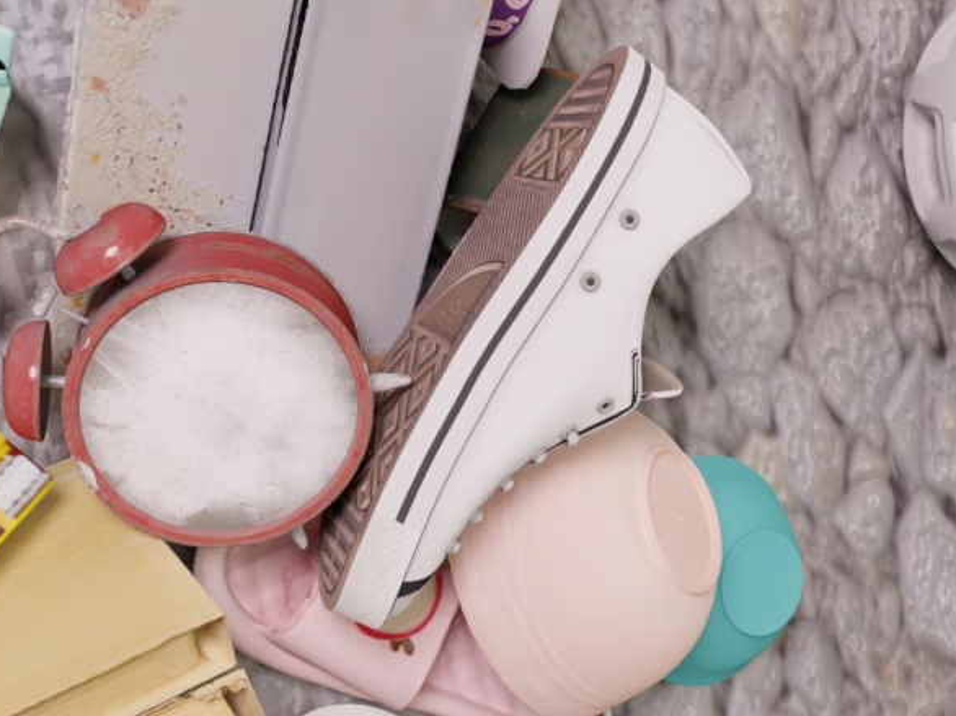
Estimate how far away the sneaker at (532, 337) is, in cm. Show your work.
Edge pixels: (694, 105), (349, 619)
True size across the line of sight ~ 24.6 cm
Size in the image = sqrt((694 - 349)**2 + (619 - 105)**2) = 619 px
Focal length ~ 1500 px
Distance from the camera = focal length * true size / size in the image = 1500 * 24.6 / 619 = 59.6 cm
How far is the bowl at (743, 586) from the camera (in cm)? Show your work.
Edge pixels: (731, 457), (701, 687)
True size across the line of sight ~ 11.9 cm
Size in the image = sqrt((731 - 701)**2 + (687 - 457)**2) = 232 px
Distance from the camera = focal length * true size / size in the image = 1500 * 11.9 / 232 = 76.9 cm
